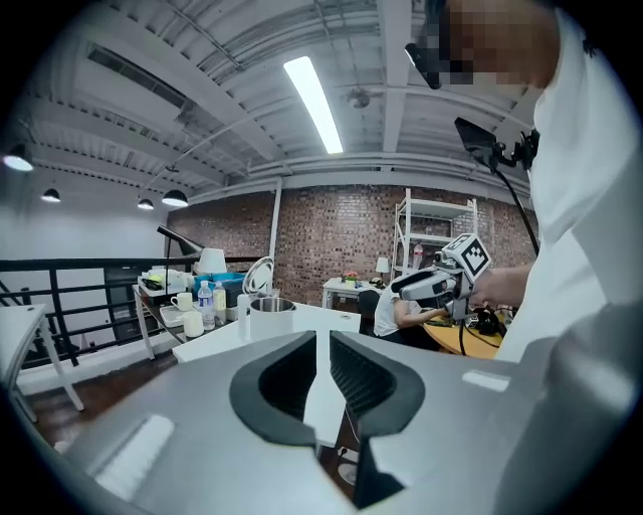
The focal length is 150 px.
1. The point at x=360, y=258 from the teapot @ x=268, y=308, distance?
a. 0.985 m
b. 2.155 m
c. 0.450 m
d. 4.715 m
b
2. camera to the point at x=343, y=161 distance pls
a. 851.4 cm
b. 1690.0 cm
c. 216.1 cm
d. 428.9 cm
c
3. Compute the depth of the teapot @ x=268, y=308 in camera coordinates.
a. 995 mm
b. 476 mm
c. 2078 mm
b
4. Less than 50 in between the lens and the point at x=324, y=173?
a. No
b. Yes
a
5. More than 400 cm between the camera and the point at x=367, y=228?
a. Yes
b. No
b
